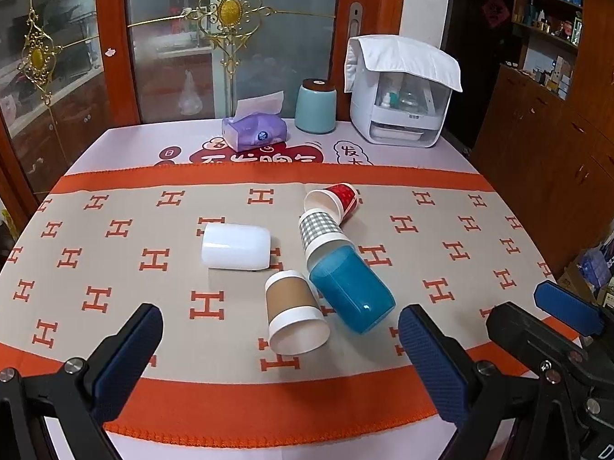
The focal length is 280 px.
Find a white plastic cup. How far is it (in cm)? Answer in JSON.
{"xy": [235, 247], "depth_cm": 37.0}
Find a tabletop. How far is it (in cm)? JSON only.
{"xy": [233, 456], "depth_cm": 22.0}
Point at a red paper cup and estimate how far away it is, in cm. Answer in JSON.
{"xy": [335, 201], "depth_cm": 42.2}
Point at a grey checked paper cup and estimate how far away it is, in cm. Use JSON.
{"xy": [319, 231], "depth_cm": 37.7}
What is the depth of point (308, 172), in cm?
58.8
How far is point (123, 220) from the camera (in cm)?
46.3
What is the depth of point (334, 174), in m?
0.589
